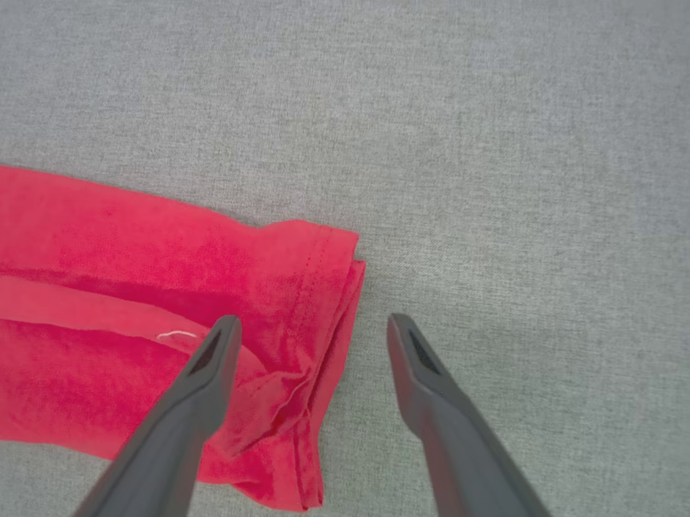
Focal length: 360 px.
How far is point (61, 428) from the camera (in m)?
0.16
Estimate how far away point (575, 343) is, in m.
0.15
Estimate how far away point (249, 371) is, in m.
0.15
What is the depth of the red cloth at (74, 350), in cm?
17.0
